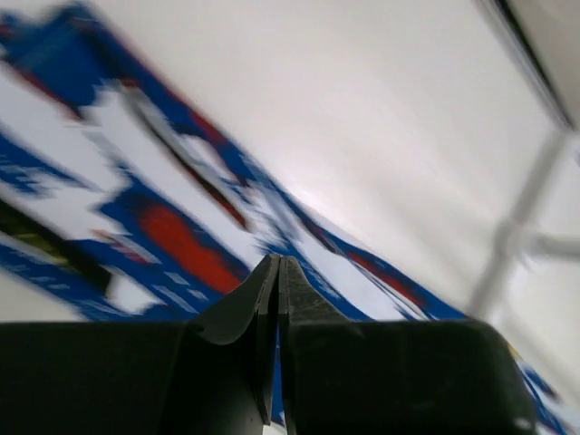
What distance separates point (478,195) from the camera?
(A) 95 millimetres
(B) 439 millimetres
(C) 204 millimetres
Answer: (B) 439 millimetres
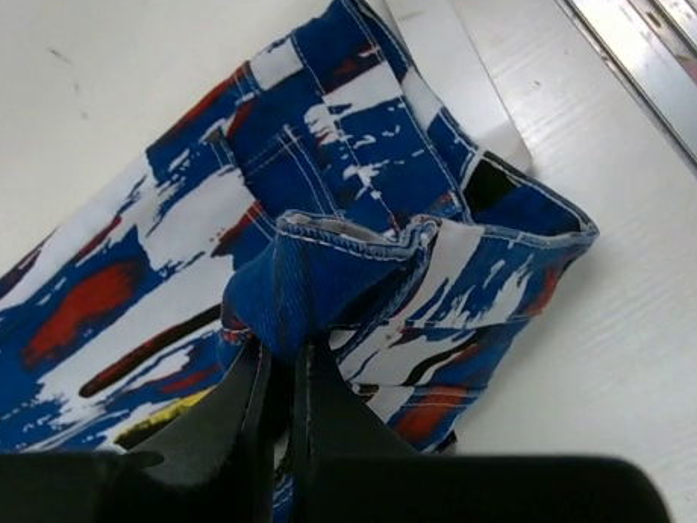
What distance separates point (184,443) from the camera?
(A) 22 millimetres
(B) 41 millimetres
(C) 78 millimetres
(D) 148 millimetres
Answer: (C) 78 millimetres
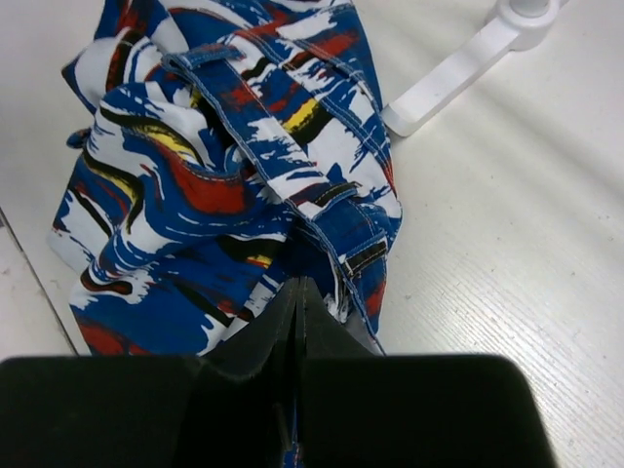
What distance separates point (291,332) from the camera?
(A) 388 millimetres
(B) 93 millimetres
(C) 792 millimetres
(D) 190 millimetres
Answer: (B) 93 millimetres
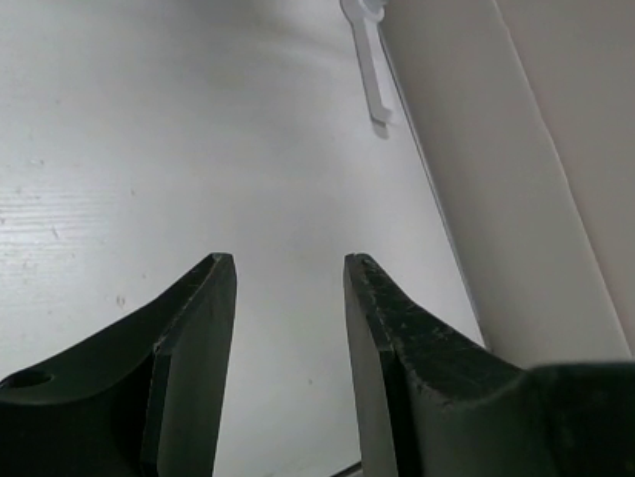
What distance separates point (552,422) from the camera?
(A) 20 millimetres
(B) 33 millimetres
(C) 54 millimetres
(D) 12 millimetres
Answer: (B) 33 millimetres
